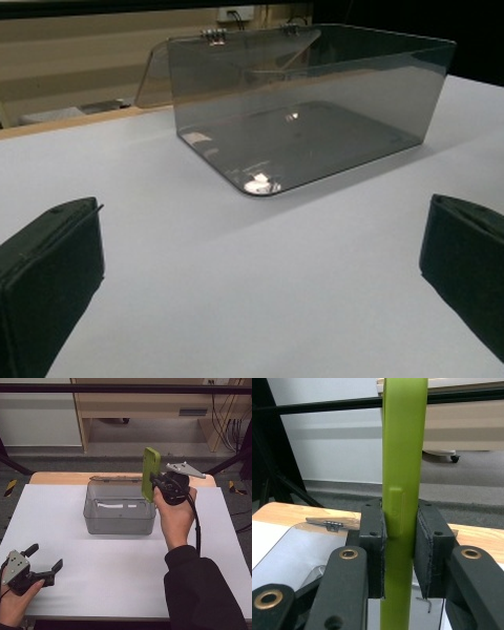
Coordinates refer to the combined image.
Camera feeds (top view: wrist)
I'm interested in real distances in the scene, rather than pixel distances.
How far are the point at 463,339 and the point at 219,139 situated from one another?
8.19 inches

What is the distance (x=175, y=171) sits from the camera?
0.31m

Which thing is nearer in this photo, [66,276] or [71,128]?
[66,276]

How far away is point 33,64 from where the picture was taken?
45.52 inches

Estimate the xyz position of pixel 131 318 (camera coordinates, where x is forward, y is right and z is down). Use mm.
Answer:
(175, -63, 68)

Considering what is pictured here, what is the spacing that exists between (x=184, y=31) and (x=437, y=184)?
137.1 cm

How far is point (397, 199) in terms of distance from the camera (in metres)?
0.28

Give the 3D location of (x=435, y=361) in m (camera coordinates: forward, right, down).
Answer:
(0.165, 0.085, 0.080)

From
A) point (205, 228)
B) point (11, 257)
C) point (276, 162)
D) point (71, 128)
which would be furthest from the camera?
point (71, 128)

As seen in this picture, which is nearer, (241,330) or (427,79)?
(241,330)

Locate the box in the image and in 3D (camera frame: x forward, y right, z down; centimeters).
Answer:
[309,101], at (25.2, 4.1, -6.3)

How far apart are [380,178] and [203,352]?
0.713ft

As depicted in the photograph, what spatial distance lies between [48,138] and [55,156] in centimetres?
5.1

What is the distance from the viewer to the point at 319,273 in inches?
8.23

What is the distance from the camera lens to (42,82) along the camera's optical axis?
1203 millimetres

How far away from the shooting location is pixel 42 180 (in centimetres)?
28.7

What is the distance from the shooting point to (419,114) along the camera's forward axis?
1.121 ft

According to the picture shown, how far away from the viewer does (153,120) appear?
41.2 cm
